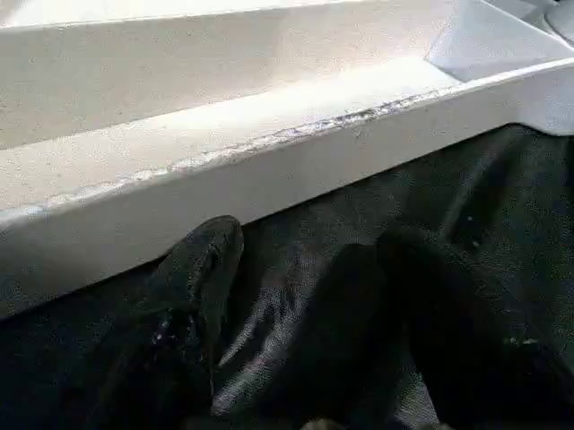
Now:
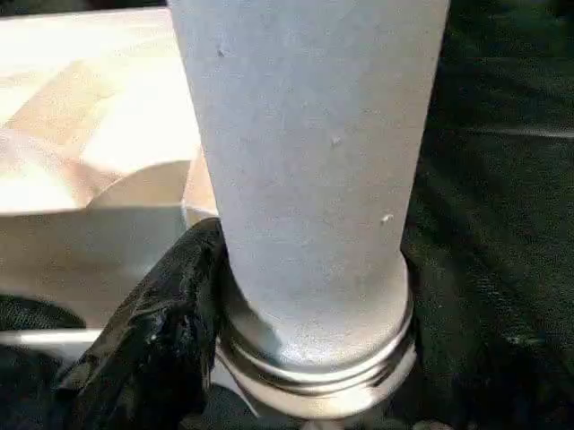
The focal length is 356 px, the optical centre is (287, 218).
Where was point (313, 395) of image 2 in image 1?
out of view
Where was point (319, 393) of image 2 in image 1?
out of view
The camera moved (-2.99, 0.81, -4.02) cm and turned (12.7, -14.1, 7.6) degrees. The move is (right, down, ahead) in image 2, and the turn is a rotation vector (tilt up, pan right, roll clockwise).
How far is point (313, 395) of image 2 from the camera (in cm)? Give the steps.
Same point in image 1: out of view, so can't triangulate
Depth by eye ≈ 8.4 cm
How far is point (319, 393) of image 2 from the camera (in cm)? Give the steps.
Same point in image 1: out of view, so can't triangulate
Depth by eye ≈ 8.4 cm
